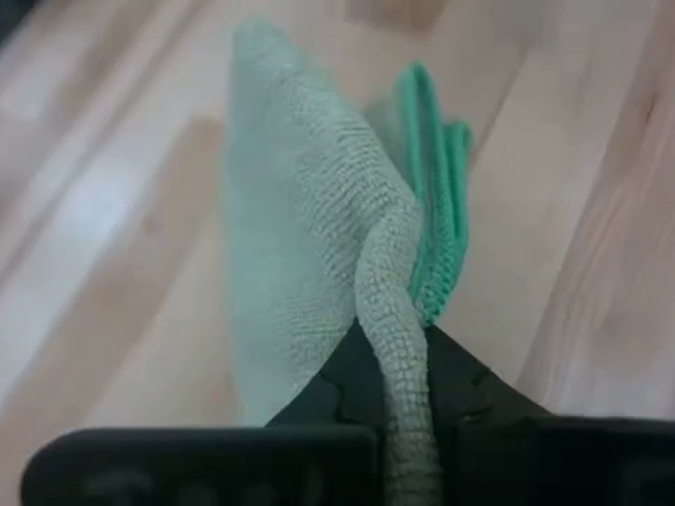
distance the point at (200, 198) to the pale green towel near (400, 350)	14.1 cm
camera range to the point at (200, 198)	19.8 cm
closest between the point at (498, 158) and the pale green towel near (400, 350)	the pale green towel near (400, 350)
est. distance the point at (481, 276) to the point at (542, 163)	5.2 cm
